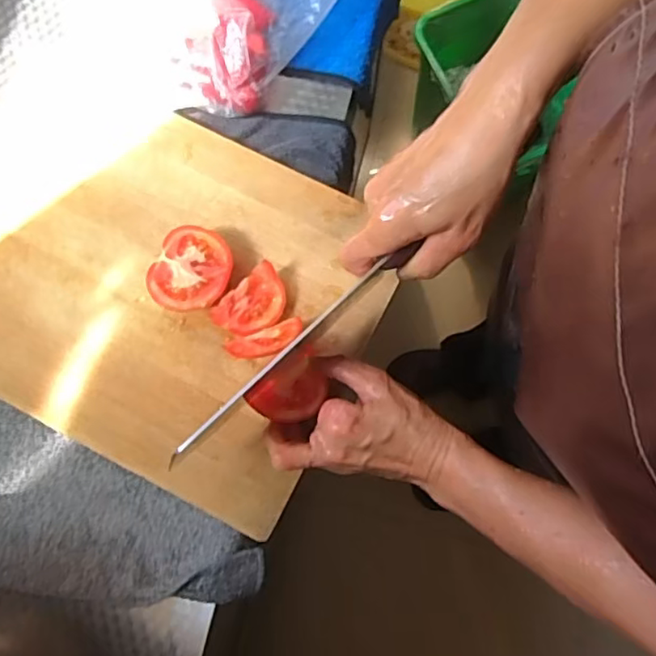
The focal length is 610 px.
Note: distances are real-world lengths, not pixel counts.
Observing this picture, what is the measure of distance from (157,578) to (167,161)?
319 millimetres

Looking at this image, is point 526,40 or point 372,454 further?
point 372,454

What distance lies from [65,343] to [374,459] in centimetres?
25.0

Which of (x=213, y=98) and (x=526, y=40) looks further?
(x=213, y=98)

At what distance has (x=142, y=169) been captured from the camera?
490 mm

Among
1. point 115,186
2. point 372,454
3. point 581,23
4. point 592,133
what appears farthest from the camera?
point 115,186

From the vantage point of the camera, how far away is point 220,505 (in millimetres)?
436

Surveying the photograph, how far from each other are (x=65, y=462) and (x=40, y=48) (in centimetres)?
36.0

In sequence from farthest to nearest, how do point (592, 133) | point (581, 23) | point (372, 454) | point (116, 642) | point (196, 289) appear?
point (116, 642), point (196, 289), point (372, 454), point (581, 23), point (592, 133)

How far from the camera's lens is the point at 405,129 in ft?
4.66

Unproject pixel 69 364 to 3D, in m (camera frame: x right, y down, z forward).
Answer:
(-0.195, 0.028, 0.458)

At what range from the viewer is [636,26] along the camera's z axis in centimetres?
23.4

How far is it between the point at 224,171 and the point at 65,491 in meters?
0.28

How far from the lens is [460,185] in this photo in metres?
0.32

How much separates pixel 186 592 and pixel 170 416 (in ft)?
0.41

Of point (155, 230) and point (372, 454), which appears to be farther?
point (155, 230)

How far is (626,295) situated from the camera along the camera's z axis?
0.22 meters

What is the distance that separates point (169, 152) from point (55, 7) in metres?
0.19

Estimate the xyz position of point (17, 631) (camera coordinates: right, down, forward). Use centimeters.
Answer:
(-26.7, 26.0, 51.8)

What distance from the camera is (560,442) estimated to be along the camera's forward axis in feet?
0.91

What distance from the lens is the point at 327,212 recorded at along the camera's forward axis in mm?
485

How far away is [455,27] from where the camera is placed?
3.483 ft

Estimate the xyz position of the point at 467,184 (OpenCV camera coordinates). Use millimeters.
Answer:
(72, -75, 323)
